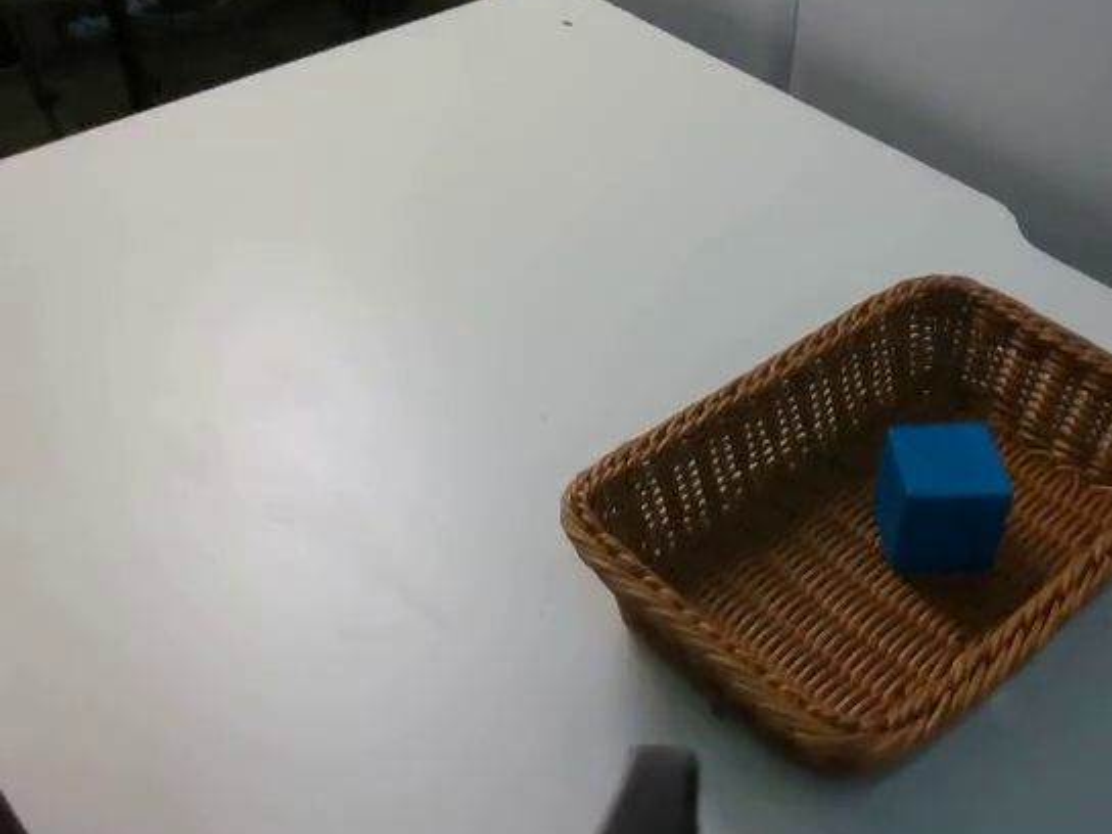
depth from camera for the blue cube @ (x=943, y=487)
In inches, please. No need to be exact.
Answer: 22 in, roughly.
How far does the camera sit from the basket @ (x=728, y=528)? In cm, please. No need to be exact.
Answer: Around 61 cm.
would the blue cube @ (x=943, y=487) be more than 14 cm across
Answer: No.
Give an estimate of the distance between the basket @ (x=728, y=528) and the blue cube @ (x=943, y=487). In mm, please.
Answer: Looks like 107 mm.
